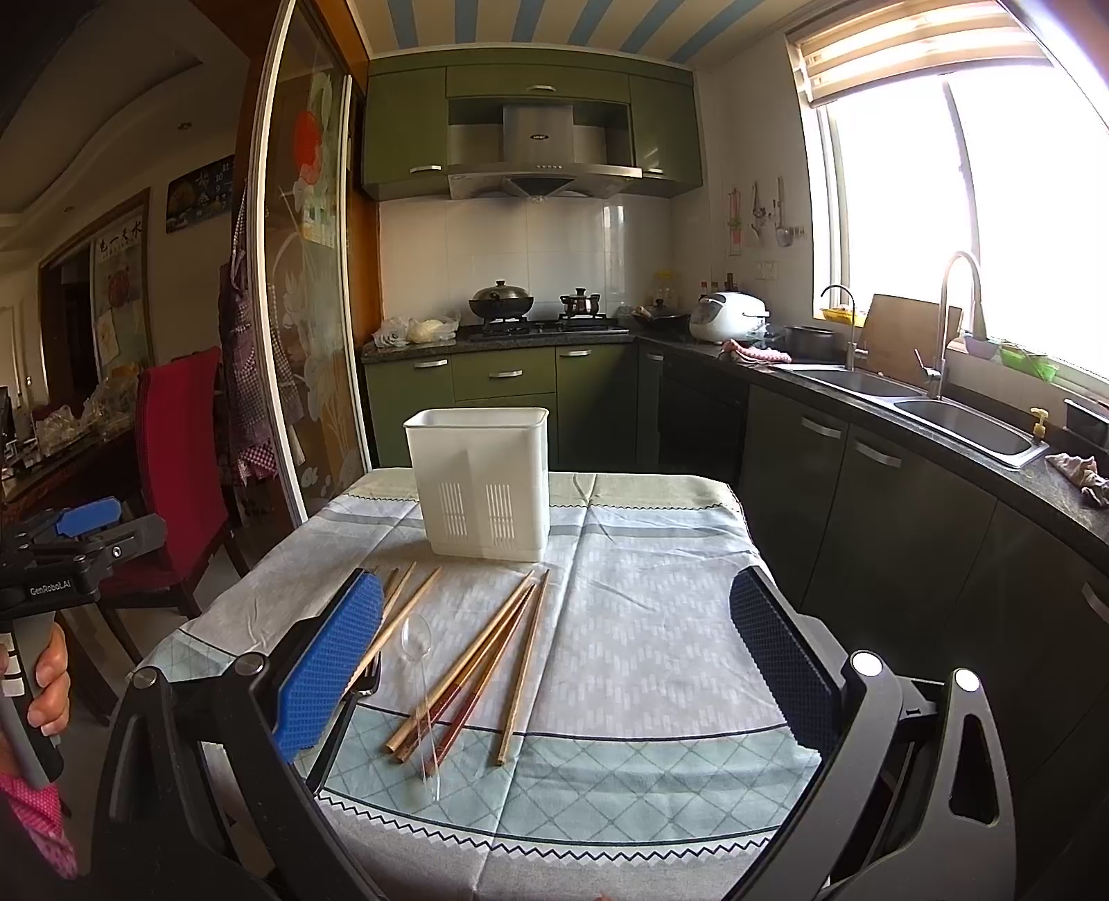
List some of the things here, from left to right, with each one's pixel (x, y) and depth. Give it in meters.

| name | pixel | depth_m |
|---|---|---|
| clear plastic spoon | [416, 636] | 0.352 |
| white plastic container | [482, 474] | 0.422 |
| metal pot | [501, 301] | 1.908 |
| stainless steel range hood | [539, 161] | 1.664 |
| metal pot | [581, 303] | 2.071 |
| white rice cooker | [719, 317] | 1.519 |
| metal pot | [802, 342] | 1.331 |
| stainless steel sink | [863, 383] | 1.069 |
| wooden cutting board | [894, 326] | 1.008 |

